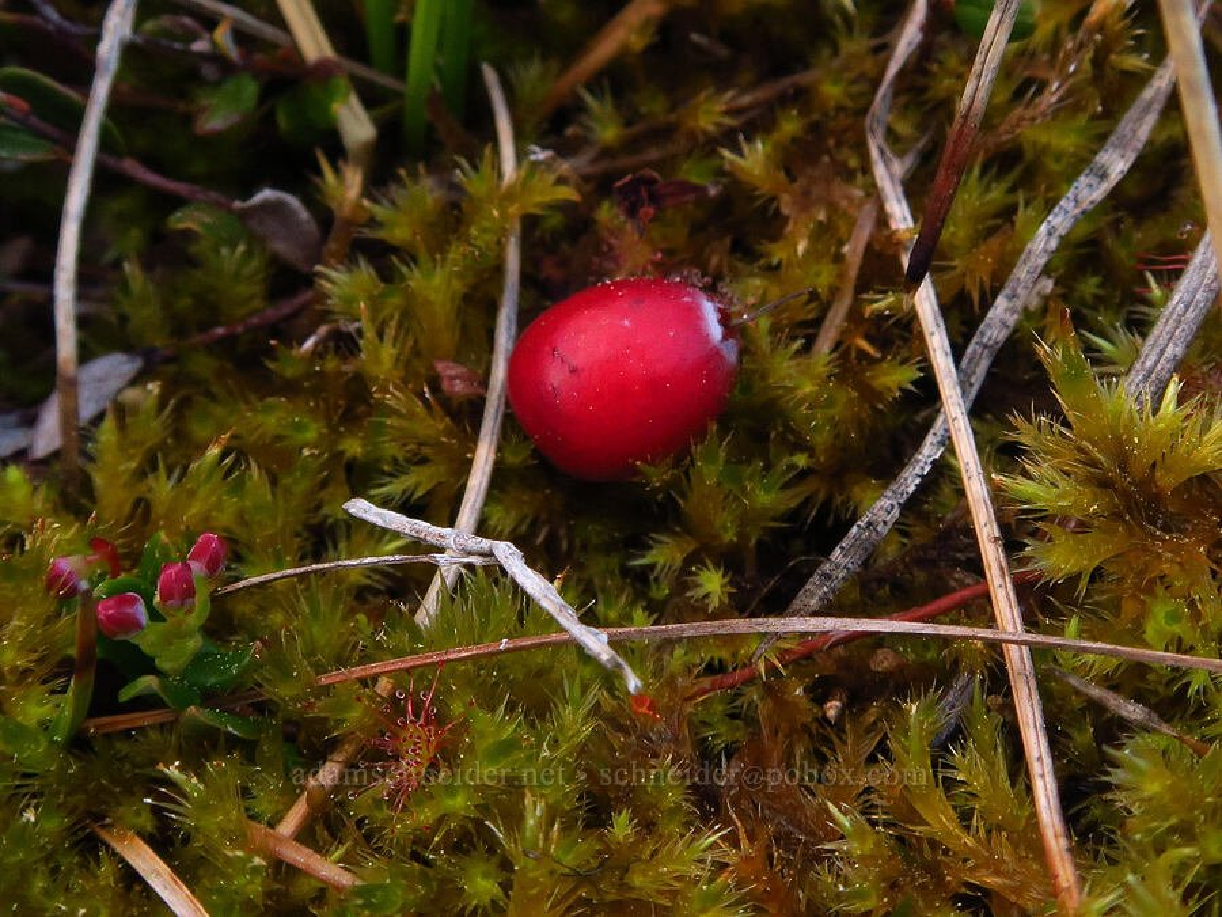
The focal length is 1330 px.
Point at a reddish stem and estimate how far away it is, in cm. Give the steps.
Pixel: (849, 636)
Edge pixels: (686, 698), (1036, 573)
Size in pixels = sqrt((1036 - 686)**2 + (698 - 573)**2) = 372 px
Actual size ~ 2.2 cm
Distance from the camera = focal length * actual size / size in pixels = 1330 * 2.2 / 372 = 7.9 cm
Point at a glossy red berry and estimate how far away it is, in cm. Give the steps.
Pixel: (621, 374)
Edge pixels: (520, 423), (727, 325)
Size in pixels = sqrt((727 - 520)**2 + (423 - 325)**2) = 229 px
Actual size ~ 1.4 cm
Distance from the camera = focal length * actual size / size in pixels = 1330 * 1.4 / 229 = 8.1 cm
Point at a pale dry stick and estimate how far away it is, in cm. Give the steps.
Pixel: (477, 462)
Edge pixels: (292, 832), (493, 71)
Size in pixels = sqrt((493 - 292)**2 + (832 - 71)**2) = 787 px
Actual size ~ 5.1 cm
Distance from the camera = focal length * actual size / size in pixels = 1330 * 5.1 / 787 = 8.6 cm
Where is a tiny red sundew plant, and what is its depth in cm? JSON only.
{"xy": [406, 743], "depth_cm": 7.2}
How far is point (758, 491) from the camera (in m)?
0.081
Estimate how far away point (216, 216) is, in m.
0.095
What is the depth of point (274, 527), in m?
0.083
